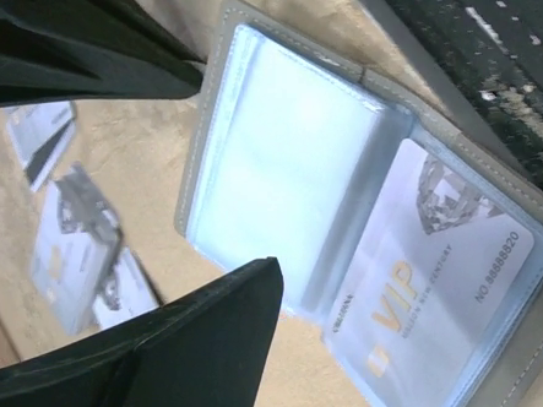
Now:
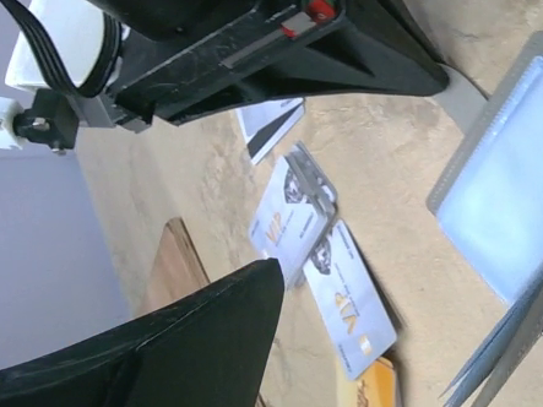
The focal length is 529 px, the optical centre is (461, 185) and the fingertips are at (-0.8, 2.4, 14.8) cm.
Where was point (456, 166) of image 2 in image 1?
[192, 169]
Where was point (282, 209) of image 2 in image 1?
[59, 241]
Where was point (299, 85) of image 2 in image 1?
[3, 93]
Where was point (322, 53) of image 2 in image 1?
out of view
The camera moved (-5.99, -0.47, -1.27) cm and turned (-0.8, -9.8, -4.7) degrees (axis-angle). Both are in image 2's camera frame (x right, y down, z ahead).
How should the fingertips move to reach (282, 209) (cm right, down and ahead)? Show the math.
In image 1: (59, 241)
Lens distortion: small
Without the rotation = (59, 241) rotated by (0.8, 9.8, 4.7) degrees = (184, 202)
Disparity in x = 184 - 282 = -98 px
Pixels from centre = 184 - 461 = -277 px
Depth = (focal length * move right - pixels from centre * move ahead) / disparity = (529 * (-5.99) - (-277) * (-1.27)) / (-98) = (-3168.71 - 351.79) / (-98) = -3520.5 / (-98) = 35.9 cm
Right of the camera = (x - centre x) * depth / focal length = (282 - 461) * 35.9 / 529 = -12.1 cm
Down from the camera = (y - centre y) * depth / focal length = (209 - 185) * 35.9 / 529 = 1.6 cm
Offset = (right, down, depth) - fingertips = (-12.1, 1.6, 35.9) - (-0.8, 2.4, 14.8) = (-11.3, -0.8, 21.1) cm
Between the fingers? no
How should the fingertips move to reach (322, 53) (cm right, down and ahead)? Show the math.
In image 1: out of view, so can't triangulate
Depth: about 20.7 cm
Right of the camera = (x - centre x) * depth / focal length = (322 - 461) * 20.7 / 529 = -5.4 cm
Down from the camera = (y - centre y) * depth / focal length = (53 - 185) * 20.7 / 529 = -5.2 cm
Offset = (right, down, depth) - fingertips = (-5.4, -5.2, 20.7) - (-0.8, 2.4, 14.8) = (-4.6, -7.6, 5.9) cm
Between the fingers? no
